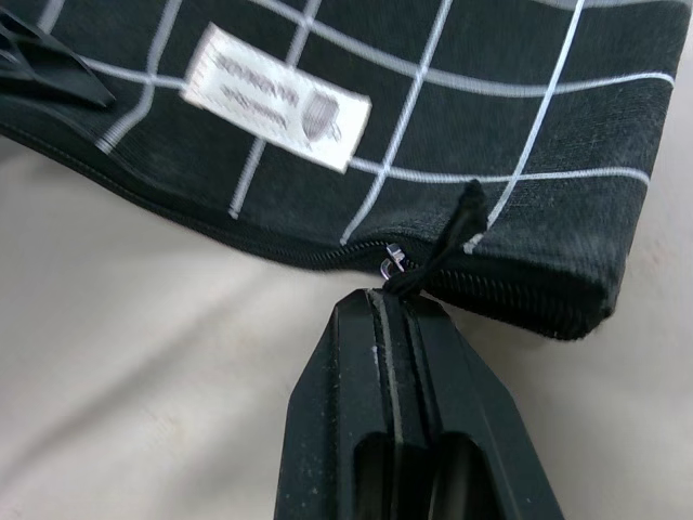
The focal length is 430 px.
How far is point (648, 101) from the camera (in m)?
0.107
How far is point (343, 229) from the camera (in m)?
0.115
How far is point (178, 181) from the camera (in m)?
0.117
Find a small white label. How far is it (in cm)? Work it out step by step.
Position in the image: (276, 98)
Opposite edges: (192, 60), (358, 139)
Size in pixels = sqrt((358 - 192)**2 + (139 - 60)**2) = 184 px
Physical size ~ 5.2 cm
Distance from the camera = focal length * physical size / size in pixels = 430 * 5.2 / 184 = 12.2 cm
